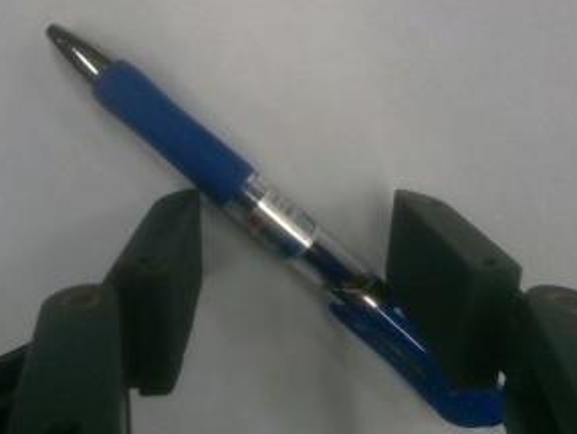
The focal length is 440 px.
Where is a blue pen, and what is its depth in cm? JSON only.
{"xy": [251, 200], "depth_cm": 9.9}
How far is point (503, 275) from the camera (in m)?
0.065
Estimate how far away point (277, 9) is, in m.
0.105
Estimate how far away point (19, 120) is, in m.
0.103
